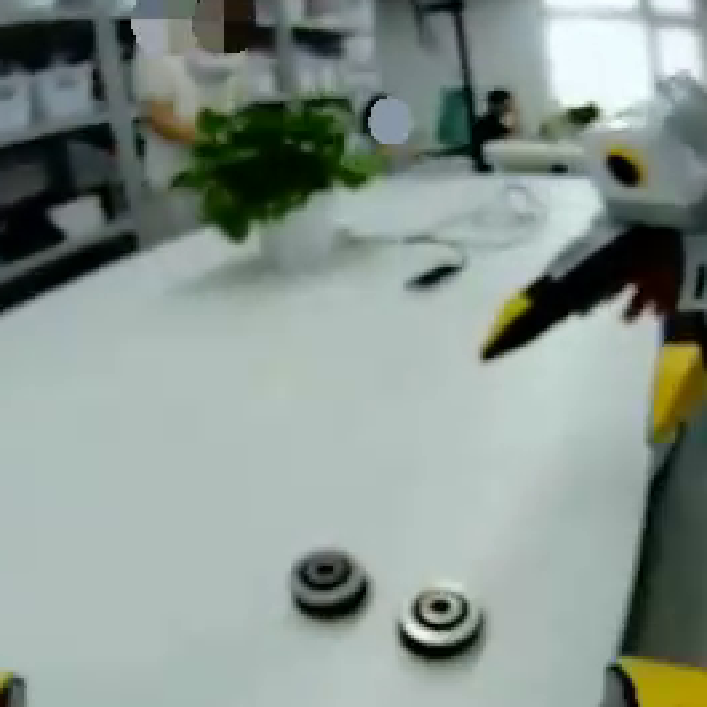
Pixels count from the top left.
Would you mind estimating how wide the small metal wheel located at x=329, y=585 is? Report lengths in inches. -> about 1.6 inches
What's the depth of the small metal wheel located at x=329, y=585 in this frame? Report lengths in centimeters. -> about 30.1 centimeters
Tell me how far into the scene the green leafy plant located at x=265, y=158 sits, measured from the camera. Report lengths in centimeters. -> about 83.6 centimeters
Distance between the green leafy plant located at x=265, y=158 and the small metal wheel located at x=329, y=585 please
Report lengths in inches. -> about 29.1 inches
